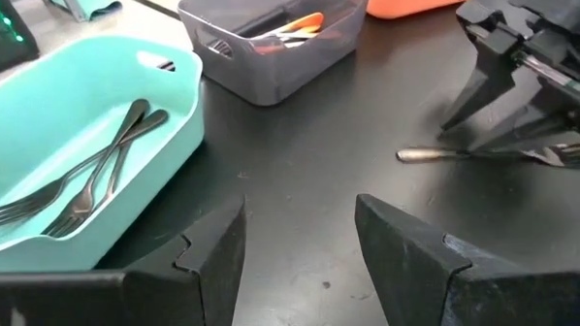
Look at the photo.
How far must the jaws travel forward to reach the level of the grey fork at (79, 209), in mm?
129 millimeters
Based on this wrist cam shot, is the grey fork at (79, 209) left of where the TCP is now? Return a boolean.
True
